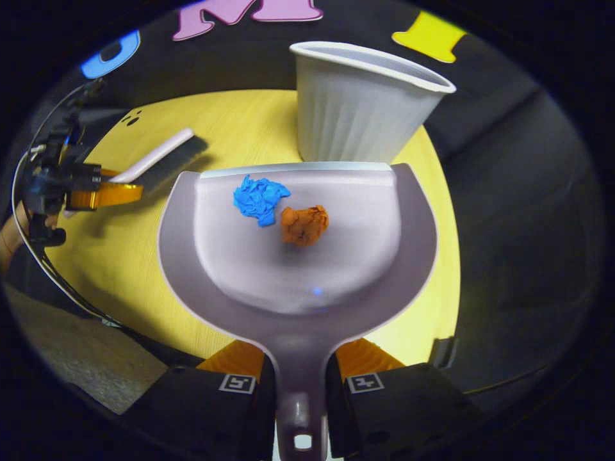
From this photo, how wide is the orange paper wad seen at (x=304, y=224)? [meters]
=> around 0.038m
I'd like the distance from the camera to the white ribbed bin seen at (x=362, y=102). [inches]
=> around 6.9in
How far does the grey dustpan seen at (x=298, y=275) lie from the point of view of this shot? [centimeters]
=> around 15.9cm
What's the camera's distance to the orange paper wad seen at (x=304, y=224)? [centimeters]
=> around 16.5cm
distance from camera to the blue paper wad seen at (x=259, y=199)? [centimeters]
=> around 17.1cm
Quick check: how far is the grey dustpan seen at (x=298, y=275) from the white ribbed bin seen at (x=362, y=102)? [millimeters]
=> around 216mm
